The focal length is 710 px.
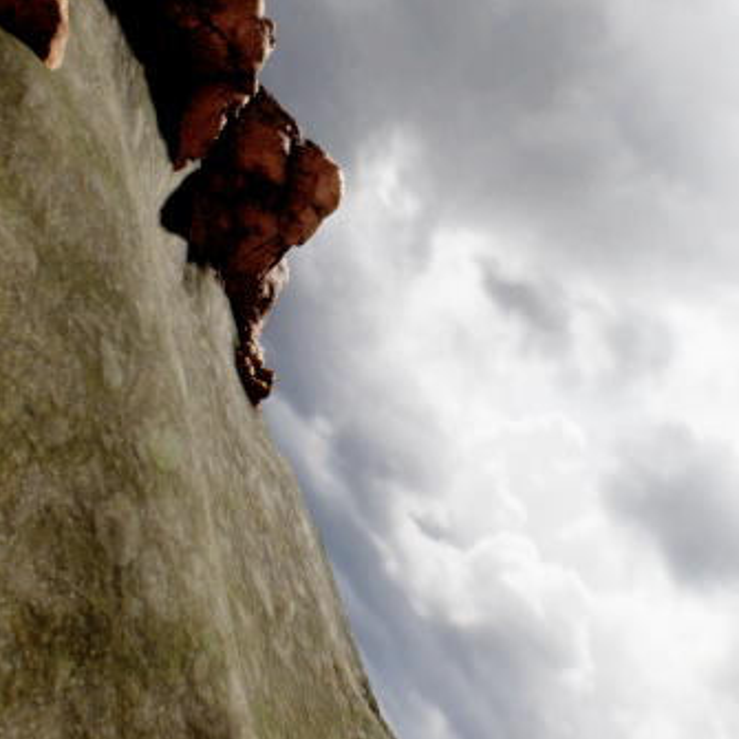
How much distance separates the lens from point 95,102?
1661 cm

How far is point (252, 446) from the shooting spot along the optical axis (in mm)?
30848

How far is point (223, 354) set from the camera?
30.8m

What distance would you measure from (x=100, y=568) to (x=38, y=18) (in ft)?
33.5

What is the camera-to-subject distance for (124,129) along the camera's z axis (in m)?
19.3

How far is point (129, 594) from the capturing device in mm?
13296

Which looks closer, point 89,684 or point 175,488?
point 89,684

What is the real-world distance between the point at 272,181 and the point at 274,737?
71.6 feet

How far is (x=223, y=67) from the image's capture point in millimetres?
24095

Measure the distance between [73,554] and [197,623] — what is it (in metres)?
3.88

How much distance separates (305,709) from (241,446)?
9.08 meters

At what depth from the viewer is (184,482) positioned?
16.8 m

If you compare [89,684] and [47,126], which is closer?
[89,684]

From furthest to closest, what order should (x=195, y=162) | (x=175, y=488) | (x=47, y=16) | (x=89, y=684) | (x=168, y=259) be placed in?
(x=195, y=162) > (x=168, y=259) > (x=175, y=488) > (x=47, y=16) > (x=89, y=684)

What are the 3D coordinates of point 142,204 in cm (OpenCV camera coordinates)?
(-657, -488, 1993)

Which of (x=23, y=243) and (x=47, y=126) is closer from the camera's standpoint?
(x=23, y=243)

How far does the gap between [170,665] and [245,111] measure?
84.3 feet

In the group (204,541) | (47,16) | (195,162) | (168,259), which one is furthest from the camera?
(195,162)

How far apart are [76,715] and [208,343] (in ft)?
58.9

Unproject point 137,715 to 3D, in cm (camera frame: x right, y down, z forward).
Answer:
(-373, 534, 1272)

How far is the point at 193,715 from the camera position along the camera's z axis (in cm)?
1429

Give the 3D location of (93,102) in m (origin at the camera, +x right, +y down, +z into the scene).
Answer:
(-6.72, -6.53, 16.43)

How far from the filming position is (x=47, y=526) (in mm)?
12065
